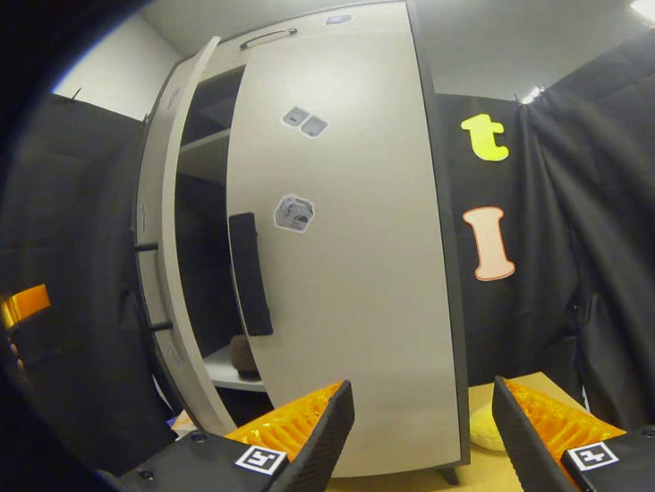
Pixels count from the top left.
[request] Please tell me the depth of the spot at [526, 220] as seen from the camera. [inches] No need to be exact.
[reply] 36
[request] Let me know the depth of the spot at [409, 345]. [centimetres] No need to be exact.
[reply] 30
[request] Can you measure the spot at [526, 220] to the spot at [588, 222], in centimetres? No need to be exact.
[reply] 27
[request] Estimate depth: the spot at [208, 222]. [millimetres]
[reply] 666
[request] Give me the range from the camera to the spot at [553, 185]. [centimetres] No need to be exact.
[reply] 87
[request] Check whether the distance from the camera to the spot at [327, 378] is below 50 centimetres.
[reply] Yes
